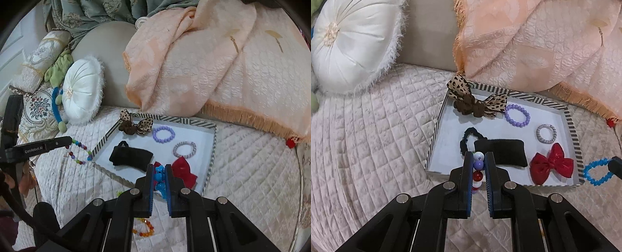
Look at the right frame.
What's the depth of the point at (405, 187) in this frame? 241 mm
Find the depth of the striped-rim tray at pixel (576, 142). 298 mm
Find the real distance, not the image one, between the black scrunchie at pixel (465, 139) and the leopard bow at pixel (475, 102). 91 mm
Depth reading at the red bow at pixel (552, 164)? 271 mm
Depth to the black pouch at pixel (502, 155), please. 259 mm
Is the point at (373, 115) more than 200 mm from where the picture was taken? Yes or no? yes
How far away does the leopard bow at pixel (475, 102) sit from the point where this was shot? 332 mm
